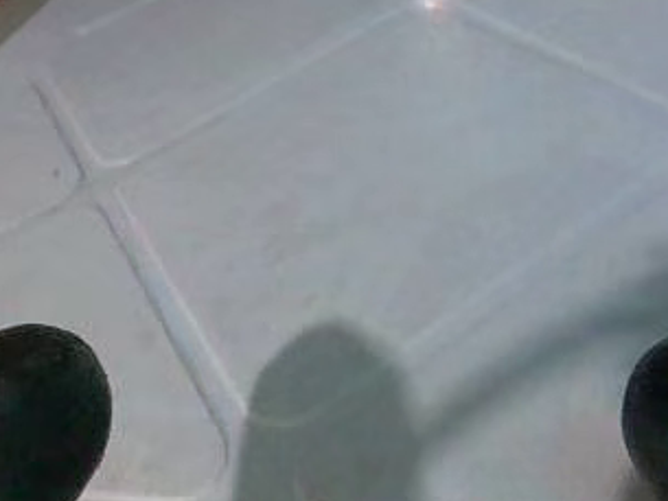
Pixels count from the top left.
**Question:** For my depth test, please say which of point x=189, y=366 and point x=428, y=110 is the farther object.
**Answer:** Point x=428, y=110.

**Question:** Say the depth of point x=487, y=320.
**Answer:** It's 5.6 inches away.

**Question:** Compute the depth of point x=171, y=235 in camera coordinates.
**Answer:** Depth: 7.4 inches.

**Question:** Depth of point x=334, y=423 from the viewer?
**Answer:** 5.2 inches.

